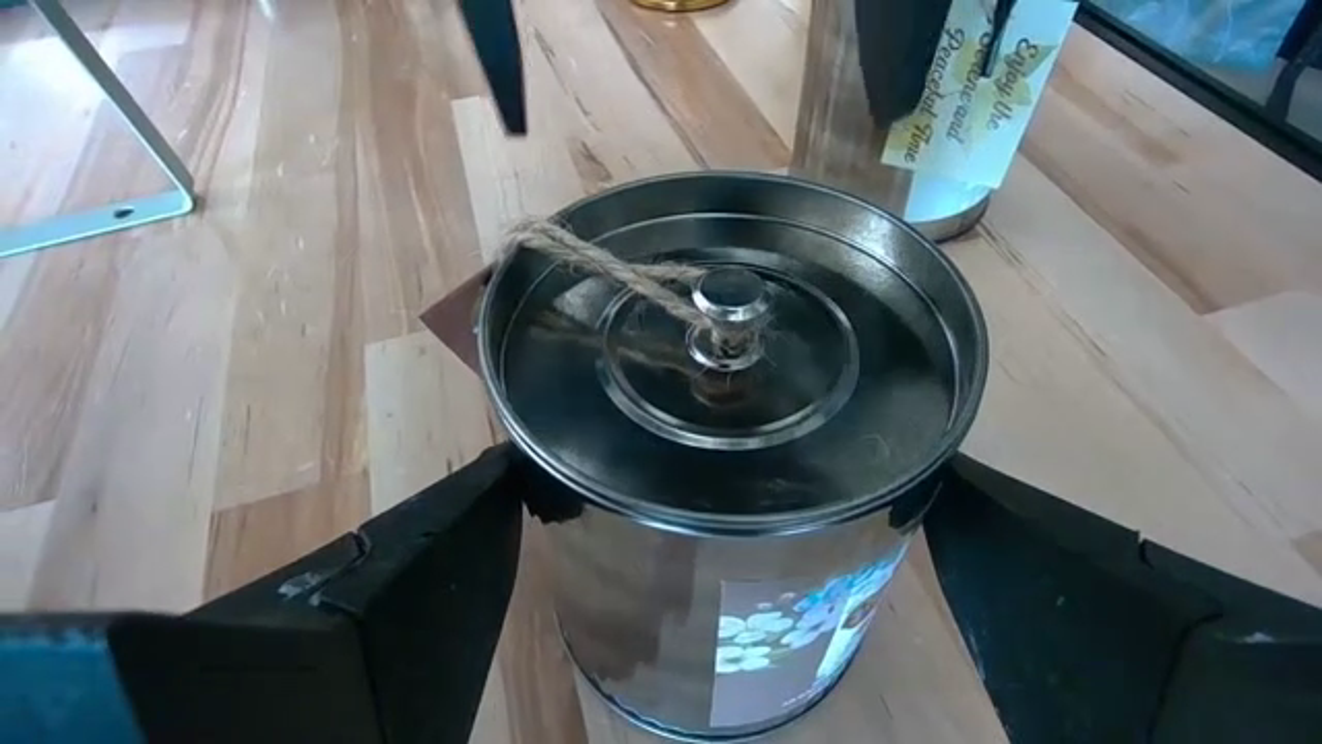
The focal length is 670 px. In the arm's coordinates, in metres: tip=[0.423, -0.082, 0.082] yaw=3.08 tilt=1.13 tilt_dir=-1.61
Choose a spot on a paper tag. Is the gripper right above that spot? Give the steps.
Paper tag: pixel (957, 137)
Spot straight below the gripper: (727, 494)
Offset right in the picture ~ 0.076 m
Offset up in the picture ~ 0.126 m
Picture right, in the arm's axes = (cos(yaw), sin(yaw)) = (cos(3.08), sin(3.08)) = (-0.998, 0.062)
Picture up, in the arm's axes = (-sin(yaw), cos(yaw)) = (-0.062, -0.998)
Move = offset right * picture right + offset up * picture up = 0.076 * (-0.998, 0.062) + 0.126 * (-0.062, -0.998) = (-0.084, -0.121) m
Goal = tip + move = (0.423, -0.082) + (-0.084, -0.121) = (0.339, -0.203) m
Distance to move = sqrt((-0.084)**2 + (-0.121)**2) = 0.147 m
Lined up (within 0.02 m)? 0.147 >= 0.02, so no
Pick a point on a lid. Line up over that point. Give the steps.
Lid: pixel (746, 424)
Spot straight below the gripper: (727, 494)
Offset right in the picture ~ 0.002 m
Offset up in the picture ~ -0.002 m
Picture right, in the arm's axes = (cos(yaw), sin(yaw)) = (cos(3.08), sin(3.08)) = (-0.998, 0.062)
Picture up, in the arm's axes = (-sin(yaw), cos(yaw)) = (-0.062, -0.998)
Move = offset right * picture right + offset up * picture up = 0.002 * (-0.998, 0.062) + (-0.002) * (-0.062, -0.998) = (-0.002, 0.002) m
Goal = tip + move = (0.423, -0.082) + (-0.002, 0.002) = (0.421, -0.080) m
Distance to move = sqrt((-0.002)**2 + 0.002**2) = 0.003 m
Lined up to begin with (within 0.02 m)? 0.003 < 0.02, so yes
